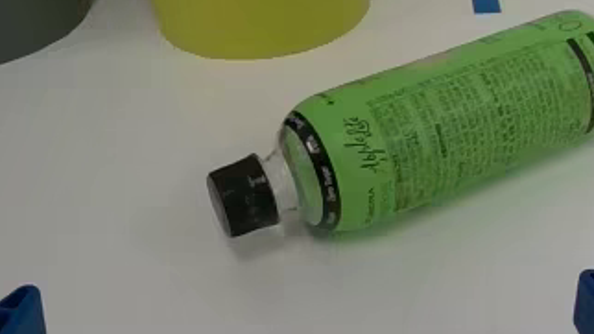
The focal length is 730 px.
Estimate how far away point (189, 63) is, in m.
0.488
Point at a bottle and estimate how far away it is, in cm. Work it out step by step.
Location: (379, 148)
Edges: (396, 69), (443, 197)
Size in the image = √((443 - 396)² + (197 - 69)²) = 136 px
Actual size ≈ 6.1 cm
Distance = focal length × actual size / size in the image = 730 × 6.1 / 136 = 32.7 cm
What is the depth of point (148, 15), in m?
0.560
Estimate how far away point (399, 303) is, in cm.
29.5
